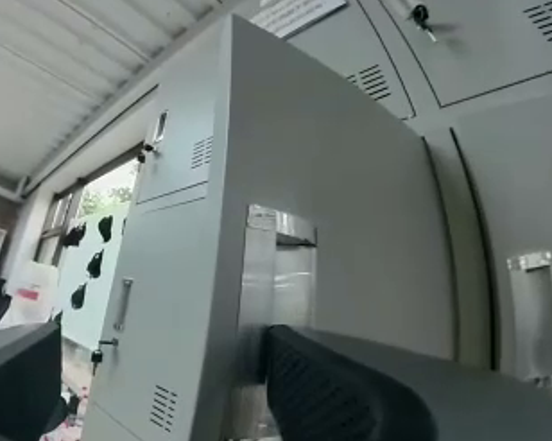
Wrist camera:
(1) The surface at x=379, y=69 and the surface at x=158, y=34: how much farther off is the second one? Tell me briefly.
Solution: Looks like 1.13 meters.
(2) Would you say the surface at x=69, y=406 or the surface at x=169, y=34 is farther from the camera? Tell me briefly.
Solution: The surface at x=169, y=34 is more distant.
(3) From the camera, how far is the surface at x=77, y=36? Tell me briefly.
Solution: Looks like 1.30 meters.
